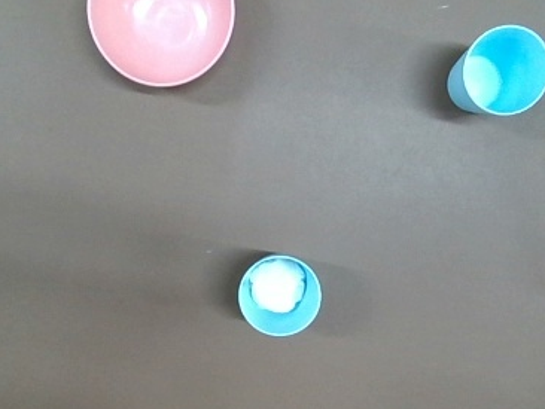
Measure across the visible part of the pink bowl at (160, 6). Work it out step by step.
True span ≈ 13.6 cm
Opposite edges: (87, 9), (236, 9)
Span in pixels = 236 − 87 = 149 px
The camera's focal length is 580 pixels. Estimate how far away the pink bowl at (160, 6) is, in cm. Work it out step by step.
Depth = focal length × true span ÷ span in pixels = 580 × 13.6 ÷ 149 = 52.9 cm
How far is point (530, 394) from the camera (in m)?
0.629
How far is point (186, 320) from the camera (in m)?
0.620
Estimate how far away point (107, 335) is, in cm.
62.4
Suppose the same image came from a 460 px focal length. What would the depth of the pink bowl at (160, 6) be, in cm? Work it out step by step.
Depth = focal length × true span ÷ span in pixels = 460 × 13.6 ÷ 149 = 42.0 cm
